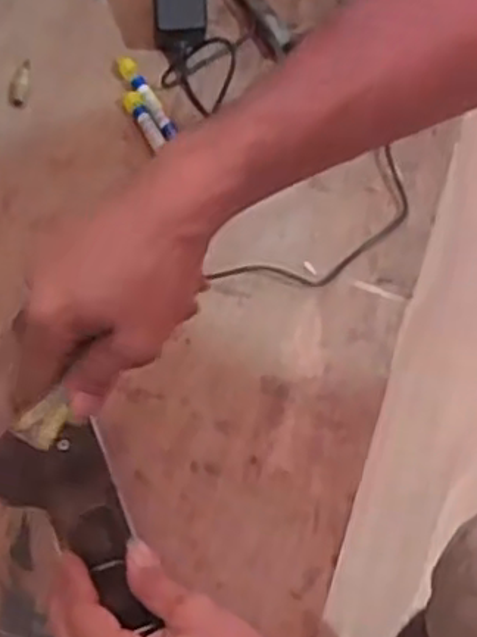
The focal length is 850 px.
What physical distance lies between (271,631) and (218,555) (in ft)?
0.20

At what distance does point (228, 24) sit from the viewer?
0.75 m

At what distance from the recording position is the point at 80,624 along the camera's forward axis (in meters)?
0.46

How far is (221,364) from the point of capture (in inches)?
24.43

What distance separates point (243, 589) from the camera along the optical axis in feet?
1.82

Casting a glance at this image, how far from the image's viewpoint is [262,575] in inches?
22.02

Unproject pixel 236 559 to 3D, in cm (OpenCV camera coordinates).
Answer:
(-0.2, 16.4, 56.4)

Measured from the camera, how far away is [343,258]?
26.36 inches

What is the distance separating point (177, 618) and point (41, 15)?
1.707 ft

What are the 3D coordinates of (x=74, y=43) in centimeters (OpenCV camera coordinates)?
(-14.0, -23.0, 73.2)

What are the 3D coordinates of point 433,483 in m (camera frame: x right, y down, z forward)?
(0.305, 0.265, 1.374)

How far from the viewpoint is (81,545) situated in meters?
0.50

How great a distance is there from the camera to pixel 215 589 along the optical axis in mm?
552

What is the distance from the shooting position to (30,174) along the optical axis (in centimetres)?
66.6

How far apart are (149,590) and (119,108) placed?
0.40 metres
